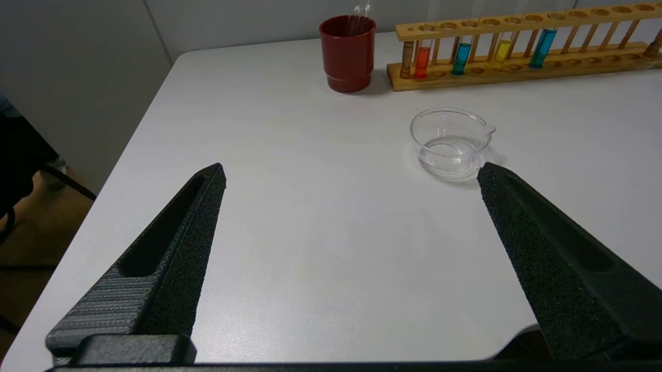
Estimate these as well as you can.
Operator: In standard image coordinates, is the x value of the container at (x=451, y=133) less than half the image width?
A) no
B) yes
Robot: A
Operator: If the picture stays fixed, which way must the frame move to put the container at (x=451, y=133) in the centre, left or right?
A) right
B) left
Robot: A
